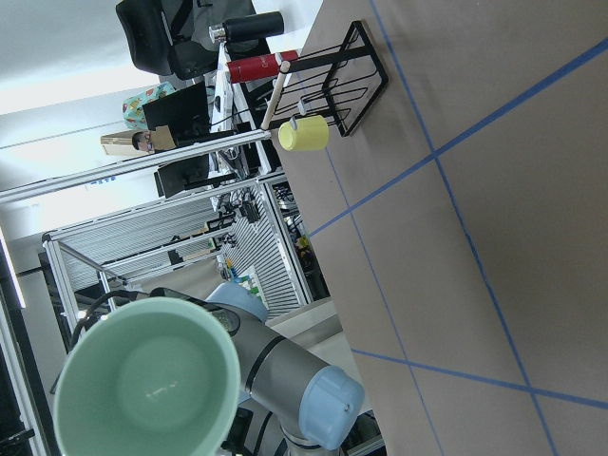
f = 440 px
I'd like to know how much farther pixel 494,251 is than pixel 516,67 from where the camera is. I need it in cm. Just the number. 13.8
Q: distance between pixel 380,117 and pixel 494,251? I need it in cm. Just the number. 33.5
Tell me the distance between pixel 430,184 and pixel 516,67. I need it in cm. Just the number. 26.3
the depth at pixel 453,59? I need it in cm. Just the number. 61.4
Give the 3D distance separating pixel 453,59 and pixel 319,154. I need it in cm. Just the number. 58.4
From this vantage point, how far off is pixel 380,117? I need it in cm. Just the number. 83.9
